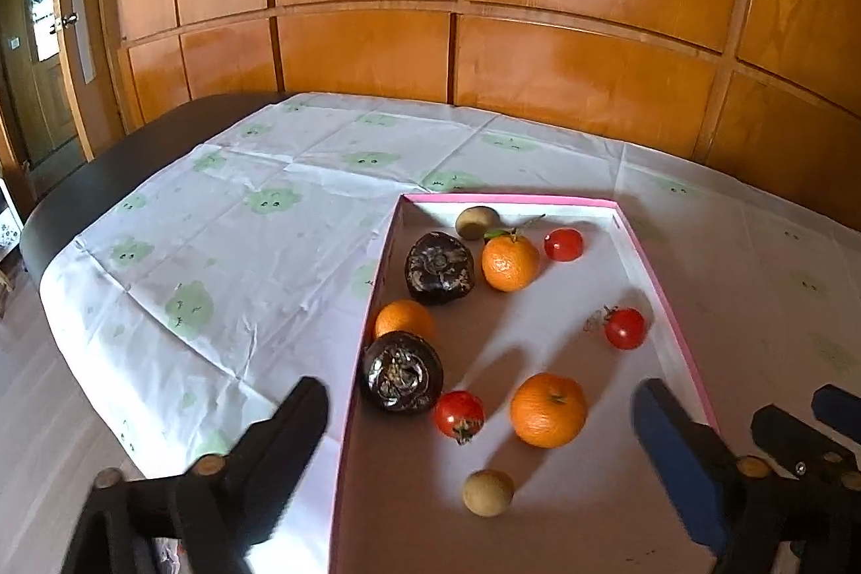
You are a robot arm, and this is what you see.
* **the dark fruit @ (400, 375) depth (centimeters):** 19.5
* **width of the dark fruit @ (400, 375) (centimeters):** 4.3
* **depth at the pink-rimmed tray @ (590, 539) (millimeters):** 163
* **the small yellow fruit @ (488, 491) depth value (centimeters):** 16.3
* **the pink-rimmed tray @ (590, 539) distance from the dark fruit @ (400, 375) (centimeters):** 12.9
